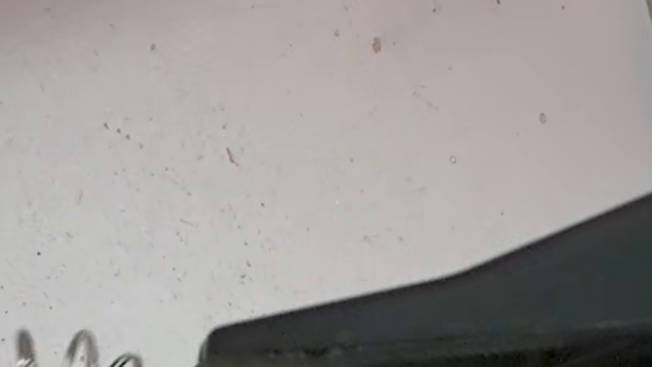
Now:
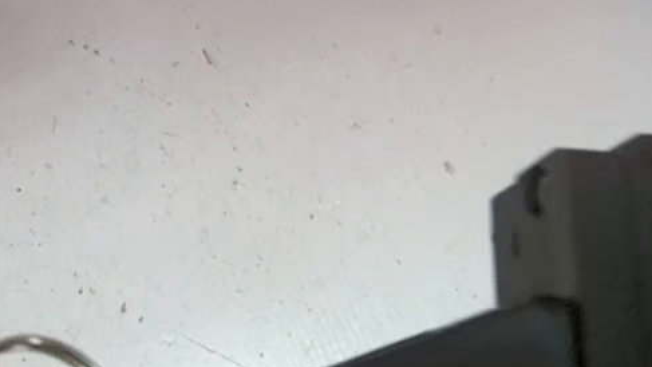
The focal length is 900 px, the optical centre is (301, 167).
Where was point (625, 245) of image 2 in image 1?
moved
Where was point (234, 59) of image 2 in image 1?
[256, 161]
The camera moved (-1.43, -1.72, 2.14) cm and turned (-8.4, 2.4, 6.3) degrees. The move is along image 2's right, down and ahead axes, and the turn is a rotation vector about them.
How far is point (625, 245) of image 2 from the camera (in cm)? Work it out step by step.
Same point in image 1: it moved, so can't triangulate
Estimated depth ≈ 12.9 cm
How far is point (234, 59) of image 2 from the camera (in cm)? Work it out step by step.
Same point in image 1: (256, 161)
Lens distortion: small, but non-square pixels can throw off triangulation
Estimated depth ≈ 42.6 cm
